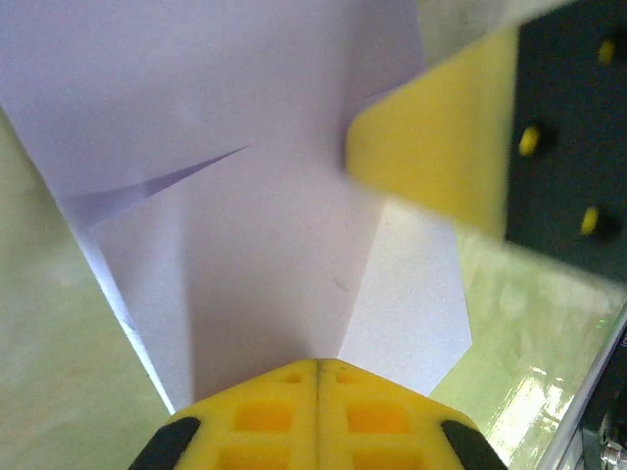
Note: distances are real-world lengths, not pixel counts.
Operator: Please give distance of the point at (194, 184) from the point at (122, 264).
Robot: ~1.9 centimetres
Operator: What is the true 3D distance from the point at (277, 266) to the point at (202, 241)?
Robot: ~1.9 centimetres
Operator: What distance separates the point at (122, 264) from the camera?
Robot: It's roughly 6.6 centimetres from the lens.
